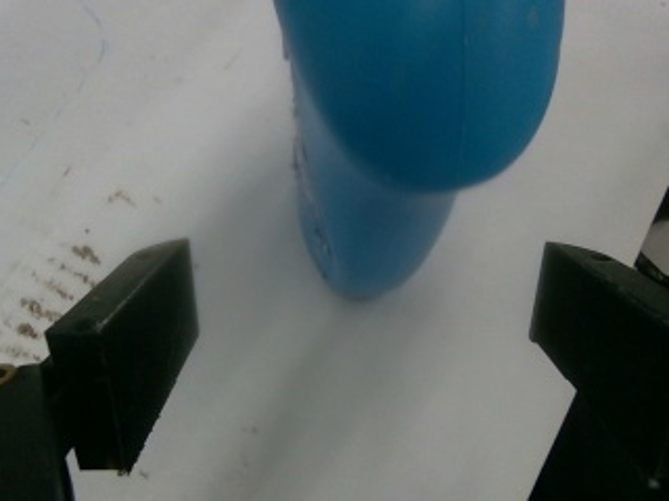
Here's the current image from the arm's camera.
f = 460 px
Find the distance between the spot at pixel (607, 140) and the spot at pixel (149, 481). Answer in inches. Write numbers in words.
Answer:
eleven inches
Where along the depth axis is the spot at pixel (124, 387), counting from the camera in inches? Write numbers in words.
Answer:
three inches
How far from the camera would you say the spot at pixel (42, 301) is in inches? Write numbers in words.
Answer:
nine inches
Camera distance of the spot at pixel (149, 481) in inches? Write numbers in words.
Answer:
eight inches
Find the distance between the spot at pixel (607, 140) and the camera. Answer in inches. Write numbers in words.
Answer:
ten inches
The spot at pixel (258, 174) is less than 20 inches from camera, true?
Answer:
yep
